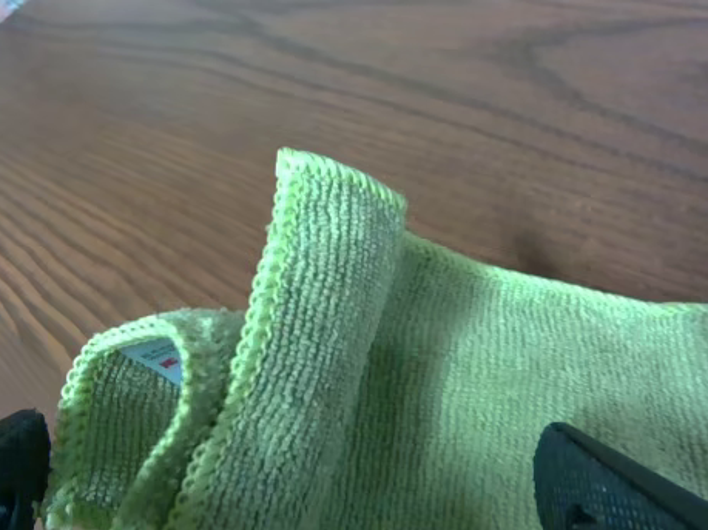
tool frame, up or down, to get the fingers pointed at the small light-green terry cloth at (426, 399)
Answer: down
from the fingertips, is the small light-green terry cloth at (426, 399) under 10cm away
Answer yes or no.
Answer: yes
